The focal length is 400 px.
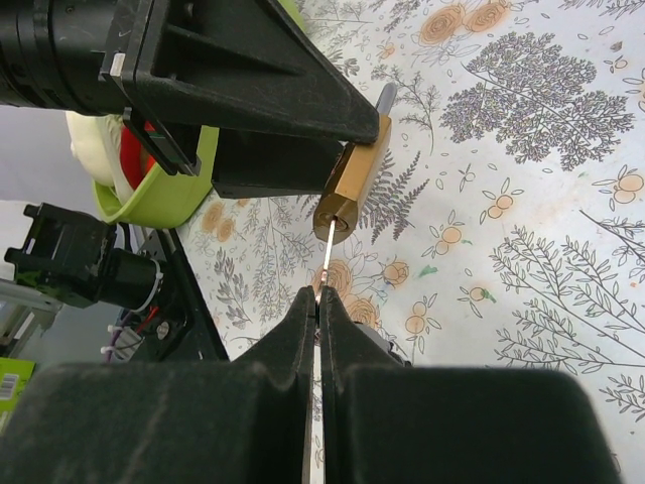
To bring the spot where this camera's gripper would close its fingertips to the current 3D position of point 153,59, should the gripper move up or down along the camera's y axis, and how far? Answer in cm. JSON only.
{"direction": "up", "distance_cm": 7.9}

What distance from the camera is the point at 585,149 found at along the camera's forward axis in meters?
0.22

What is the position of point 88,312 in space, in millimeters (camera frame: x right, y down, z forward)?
(-364, 102, 608)

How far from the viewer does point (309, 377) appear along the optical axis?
74mm

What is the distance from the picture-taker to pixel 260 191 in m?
0.20

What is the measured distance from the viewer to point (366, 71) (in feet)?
1.23

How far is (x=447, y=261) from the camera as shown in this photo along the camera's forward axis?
24.6cm

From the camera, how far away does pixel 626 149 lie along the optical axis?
0.669 ft

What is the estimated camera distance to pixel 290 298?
324 millimetres

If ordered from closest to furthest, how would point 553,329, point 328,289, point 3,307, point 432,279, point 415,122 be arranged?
point 328,289 < point 553,329 < point 432,279 < point 415,122 < point 3,307

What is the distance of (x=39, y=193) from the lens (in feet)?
2.10

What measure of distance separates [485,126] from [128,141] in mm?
347

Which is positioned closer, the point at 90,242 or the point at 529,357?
the point at 529,357

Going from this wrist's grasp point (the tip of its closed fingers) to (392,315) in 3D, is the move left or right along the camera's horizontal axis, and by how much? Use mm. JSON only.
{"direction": "right", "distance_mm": 47}

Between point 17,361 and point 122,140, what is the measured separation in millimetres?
477

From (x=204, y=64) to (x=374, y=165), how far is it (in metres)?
0.07

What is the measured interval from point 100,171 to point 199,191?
142 mm

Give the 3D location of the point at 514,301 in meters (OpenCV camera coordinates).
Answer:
(0.103, 0.030, 0.212)

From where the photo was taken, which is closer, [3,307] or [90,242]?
[90,242]

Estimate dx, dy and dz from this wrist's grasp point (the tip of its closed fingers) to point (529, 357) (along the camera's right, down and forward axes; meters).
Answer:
(0.105, 0.037, 0.048)

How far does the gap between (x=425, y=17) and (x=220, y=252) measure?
298 mm

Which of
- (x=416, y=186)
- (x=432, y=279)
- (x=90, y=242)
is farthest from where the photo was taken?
(x=90, y=242)

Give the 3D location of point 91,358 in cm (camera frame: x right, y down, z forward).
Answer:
(-31.7, 15.3, 53.6)

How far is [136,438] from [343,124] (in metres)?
0.13

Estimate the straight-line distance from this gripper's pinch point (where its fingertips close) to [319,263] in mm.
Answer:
168

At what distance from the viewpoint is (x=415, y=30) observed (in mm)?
350

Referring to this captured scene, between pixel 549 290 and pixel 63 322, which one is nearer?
pixel 549 290
